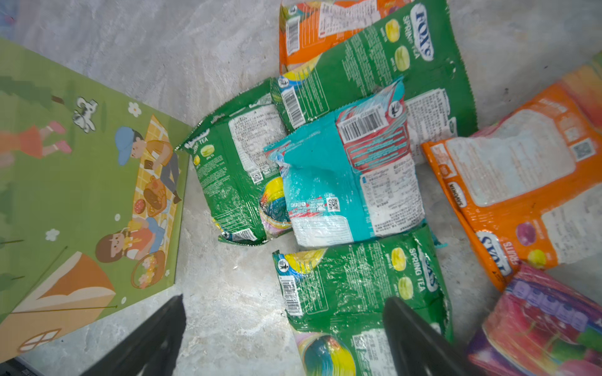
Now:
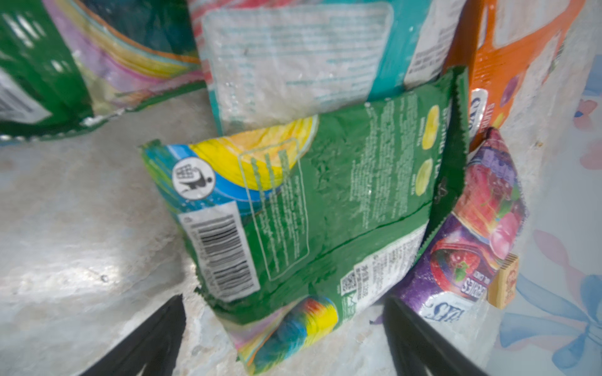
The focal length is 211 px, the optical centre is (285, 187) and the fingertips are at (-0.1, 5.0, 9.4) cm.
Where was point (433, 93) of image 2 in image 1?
[393, 241]
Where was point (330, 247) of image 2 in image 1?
[342, 311]
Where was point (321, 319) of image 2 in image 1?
[341, 357]
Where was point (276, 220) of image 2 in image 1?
[309, 287]
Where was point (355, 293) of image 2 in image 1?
[366, 352]
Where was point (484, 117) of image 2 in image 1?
[507, 252]
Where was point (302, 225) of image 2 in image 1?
[321, 293]
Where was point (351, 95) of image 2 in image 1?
[343, 241]
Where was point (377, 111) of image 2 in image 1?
[354, 249]
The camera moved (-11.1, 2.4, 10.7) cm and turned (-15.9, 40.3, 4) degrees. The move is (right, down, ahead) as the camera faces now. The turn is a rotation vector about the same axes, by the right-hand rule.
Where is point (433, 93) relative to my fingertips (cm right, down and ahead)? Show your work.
Match in image 1: (393, 241)
Lens distortion: small
Corrected for the turn = (393, 241) rotated by (15.9, -40.3, -4) degrees = (235, 175)
Parallax in x = 235 - 433 = -198 px
Pixels from centre = 235 - 285 = -50 px
Depth = (focal length · move right - pixels from centre · move ahead) / parallax = (211 · (-11.1) - (-50) · 10.7) / (-198) = (-2342.1 - (-535)) / (-198) = -1807.1 / (-198) = 9.1 cm
Right of the camera ≈ 6.4 cm
Down from the camera ≈ -3.8 cm
Offset = (right, down, depth) - fingertips = (6.4, -3.8, 9.1) - (-0.1, 5.0, 9.4) = (6.5, -8.8, -0.3) cm
Would the fingertips close on that exact spot? no
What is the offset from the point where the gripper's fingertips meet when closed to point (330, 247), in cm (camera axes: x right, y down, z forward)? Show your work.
Match in image 1: (342, 311)
Lens distortion: small
Corrected for the turn = (342, 311) rotated by (15.9, -40.3, -4) degrees = (194, 246)
Parallax in x = 194 - 330 = -136 px
Pixels from centre = 194 - 285 = -91 px
Depth = (focal length · move right - pixels from centre · move ahead) / parallax = (211 · (-11.1) - (-91) · 10.7) / (-136) = (-2342.1 - (-973.7)) / (-136) = -1368.4 / (-136) = 10.1 cm
Right of the camera ≈ 2.2 cm
Down from the camera ≈ 2.7 cm
Offset = (right, down, depth) - fingertips = (2.2, 2.7, 10.1) - (-0.1, 5.0, 9.4) = (2.3, -2.3, 0.7) cm
Would the fingertips close on that exact spot? no
